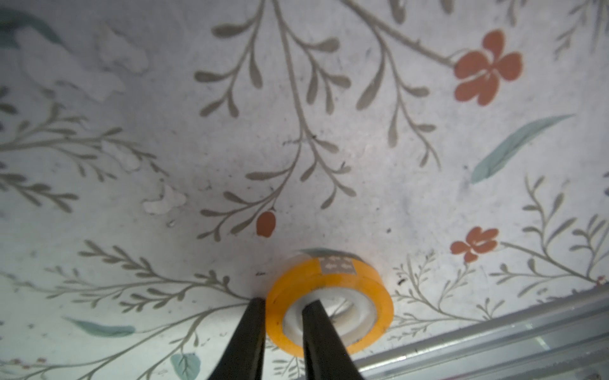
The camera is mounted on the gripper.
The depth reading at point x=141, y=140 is 6 centimeters.
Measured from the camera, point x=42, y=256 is 8 centimeters away.
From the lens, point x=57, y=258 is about 8 centimeters away.
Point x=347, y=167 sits 7 centimeters from the camera.
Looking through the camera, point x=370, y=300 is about 8 centimeters away.
